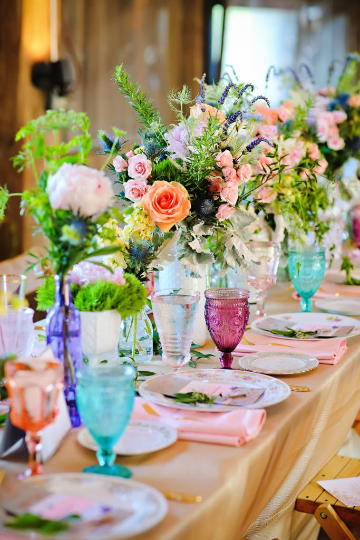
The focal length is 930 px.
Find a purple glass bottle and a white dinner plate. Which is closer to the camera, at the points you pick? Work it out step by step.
Purple glass bottle: at (66, 340), depth ~ 142.6 cm
White dinner plate: at (217, 377), depth ~ 162.7 cm
Depths: 142.6 < 162.7
Answer: purple glass bottle
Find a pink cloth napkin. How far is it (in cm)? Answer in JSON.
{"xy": [204, 422], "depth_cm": 142.3}
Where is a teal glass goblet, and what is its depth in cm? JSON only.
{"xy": [106, 410], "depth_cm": 125.3}
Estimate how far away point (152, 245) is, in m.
1.902
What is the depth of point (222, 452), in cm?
136.9
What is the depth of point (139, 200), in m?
1.865
